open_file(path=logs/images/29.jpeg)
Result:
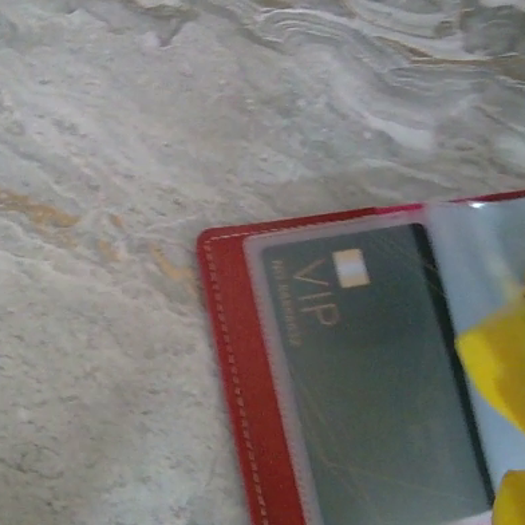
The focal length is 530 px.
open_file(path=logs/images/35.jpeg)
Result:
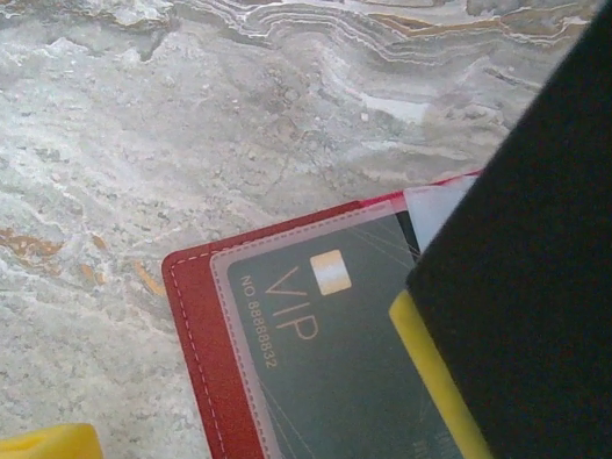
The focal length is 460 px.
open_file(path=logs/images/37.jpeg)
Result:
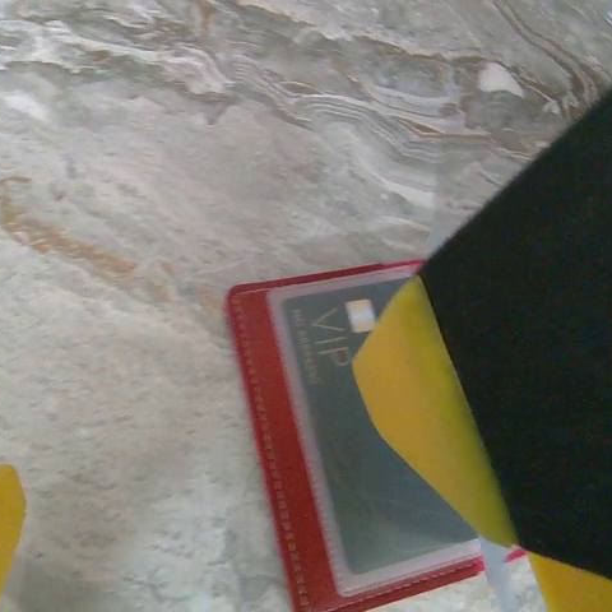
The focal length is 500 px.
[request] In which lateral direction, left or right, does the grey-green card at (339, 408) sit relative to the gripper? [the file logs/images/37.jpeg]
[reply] right
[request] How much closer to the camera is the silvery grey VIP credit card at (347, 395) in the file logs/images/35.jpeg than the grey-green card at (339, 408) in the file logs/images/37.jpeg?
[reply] 1.6 inches
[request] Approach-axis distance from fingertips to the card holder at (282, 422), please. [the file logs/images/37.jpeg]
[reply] 2.3 inches
